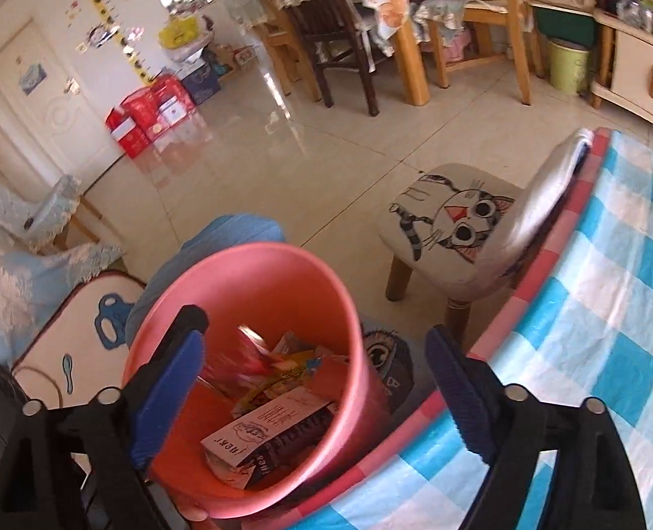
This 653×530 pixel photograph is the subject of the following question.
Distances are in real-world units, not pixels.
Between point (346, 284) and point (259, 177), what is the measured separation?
697mm

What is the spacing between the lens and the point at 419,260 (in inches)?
18.55

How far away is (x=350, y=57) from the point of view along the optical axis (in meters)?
1.19

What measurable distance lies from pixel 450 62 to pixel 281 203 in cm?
114.1

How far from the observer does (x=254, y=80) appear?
7.182 feet

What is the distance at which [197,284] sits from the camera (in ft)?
0.90

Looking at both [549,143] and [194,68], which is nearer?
[549,143]

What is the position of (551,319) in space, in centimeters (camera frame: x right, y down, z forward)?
(16.4, 4.2, 18.1)

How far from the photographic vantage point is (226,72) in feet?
8.54

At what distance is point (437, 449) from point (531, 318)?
110 millimetres

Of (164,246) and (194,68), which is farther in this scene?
(194,68)

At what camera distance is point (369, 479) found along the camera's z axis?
164 millimetres

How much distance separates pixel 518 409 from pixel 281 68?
203.0 cm

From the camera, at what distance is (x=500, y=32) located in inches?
43.87

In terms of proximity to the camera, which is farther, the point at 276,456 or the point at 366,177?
the point at 366,177

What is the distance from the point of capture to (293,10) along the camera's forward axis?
0.99 metres

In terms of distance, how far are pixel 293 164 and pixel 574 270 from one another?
1173 mm

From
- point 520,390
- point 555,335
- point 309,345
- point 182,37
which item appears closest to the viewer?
point 520,390

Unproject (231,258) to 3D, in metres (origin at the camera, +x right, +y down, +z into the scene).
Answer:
(-0.084, -0.005, 0.266)

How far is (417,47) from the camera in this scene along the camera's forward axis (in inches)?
38.72

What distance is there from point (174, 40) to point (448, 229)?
293.8 cm

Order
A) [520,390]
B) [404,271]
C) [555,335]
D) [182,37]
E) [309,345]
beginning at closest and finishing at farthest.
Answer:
[520,390]
[555,335]
[309,345]
[404,271]
[182,37]

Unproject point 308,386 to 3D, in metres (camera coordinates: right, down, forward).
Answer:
(-0.018, 0.126, 0.304)
